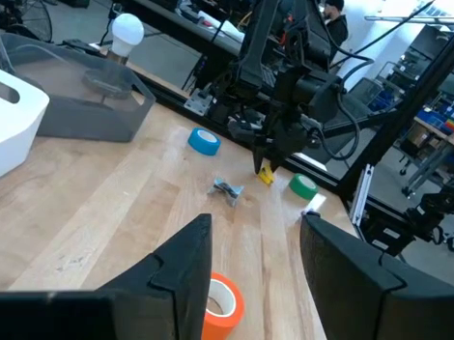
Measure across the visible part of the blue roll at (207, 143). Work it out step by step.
Real size ≈ 6.0 cm
Edge pixels: (190, 135), (218, 149)
Size in pixels = sqrt((218 - 190)^2 + (149 - 135)^2) = 31 px
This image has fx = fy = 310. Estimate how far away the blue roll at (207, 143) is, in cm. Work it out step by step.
Distance from the camera = focal length * real size / size in pixels = 310 * 6.0 / 31 = 60.0 cm
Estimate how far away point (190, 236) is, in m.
0.086
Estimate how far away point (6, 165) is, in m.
0.321
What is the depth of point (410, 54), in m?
4.325
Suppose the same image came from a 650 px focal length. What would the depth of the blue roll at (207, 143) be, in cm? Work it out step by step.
Distance from the camera = focal length * real size / size in pixels = 650 * 6.0 / 31 = 125.8 cm
